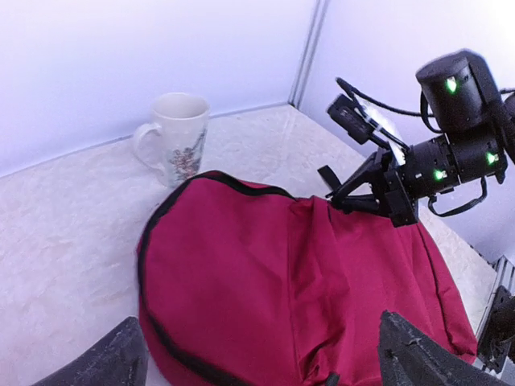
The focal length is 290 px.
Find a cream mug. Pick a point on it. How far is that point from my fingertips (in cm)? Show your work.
Where the fingertips would meet: pixel (261, 334), depth ~ 9.4 cm
Cream mug: pixel (170, 124), depth ~ 37.4 cm
Ahead = object depth - fingertip depth = 37.4 - 9.4 = 28.0 cm
Right of the fingertips ~ -12.2 cm
Down from the fingertips ~ -14.7 cm
Straight-line distance = sqrt(ahead**2 + right**2 + down**2) = sqrt(28.0**2 + (-12.2)**2 + (-14.7)**2) = 33.9 cm
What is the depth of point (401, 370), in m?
0.077
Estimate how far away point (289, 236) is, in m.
0.357
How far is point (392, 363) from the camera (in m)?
0.081
